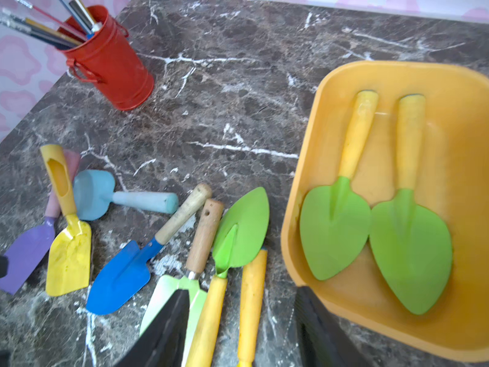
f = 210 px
For someone standing behind the camera and looking the same way, is the yellow plastic shovel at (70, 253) to their left or right?
Left.

If you swept your gaze across the photo from one side edge to the other, which edge, left or right, should you start from to reach the yellow plastic shovel as late as possible?
Right.

